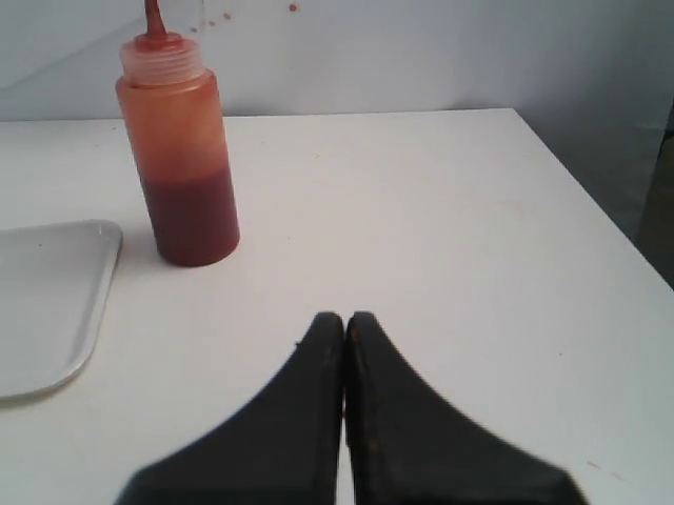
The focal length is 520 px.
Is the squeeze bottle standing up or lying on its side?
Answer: The squeeze bottle is standing upright on the table.
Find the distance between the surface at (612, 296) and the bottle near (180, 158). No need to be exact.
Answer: 36 centimetres
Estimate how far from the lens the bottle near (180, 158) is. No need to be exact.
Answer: 40 centimetres
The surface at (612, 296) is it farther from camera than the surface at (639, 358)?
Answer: yes
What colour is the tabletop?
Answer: White
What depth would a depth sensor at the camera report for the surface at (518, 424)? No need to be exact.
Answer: 32 centimetres
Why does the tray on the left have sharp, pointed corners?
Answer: It doesn't; the tray's visible corners are rounded.
